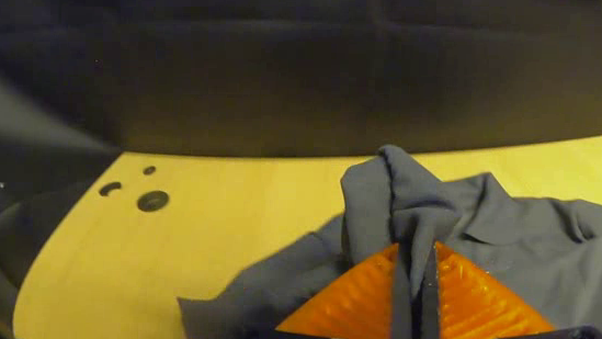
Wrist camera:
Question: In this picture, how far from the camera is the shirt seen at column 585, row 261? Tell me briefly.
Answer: Looks like 28.4cm.

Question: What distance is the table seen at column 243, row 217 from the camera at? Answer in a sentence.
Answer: The table seen at column 243, row 217 sits about 46.6cm away.

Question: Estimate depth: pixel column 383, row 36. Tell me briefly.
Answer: Approximately 36.3cm.

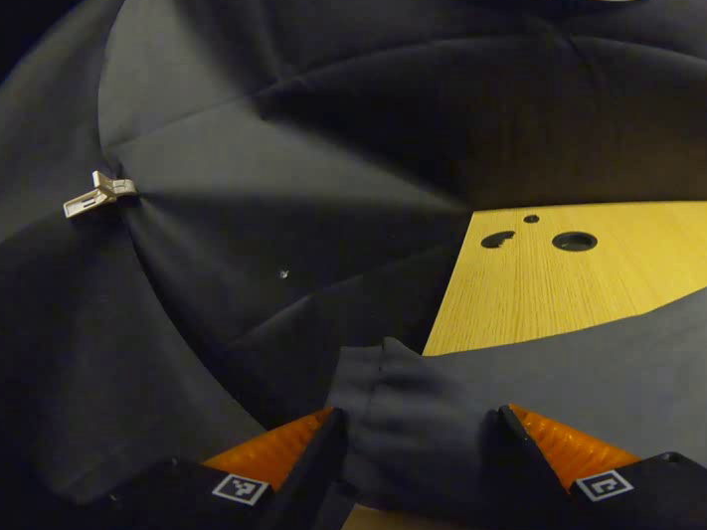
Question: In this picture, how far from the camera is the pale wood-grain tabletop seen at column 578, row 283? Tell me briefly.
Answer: Looks like 22.6cm.

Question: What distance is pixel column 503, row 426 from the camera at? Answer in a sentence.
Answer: Pixel column 503, row 426 sits about 11.4cm away.

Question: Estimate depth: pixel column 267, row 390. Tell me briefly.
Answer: Approximately 41.1cm.

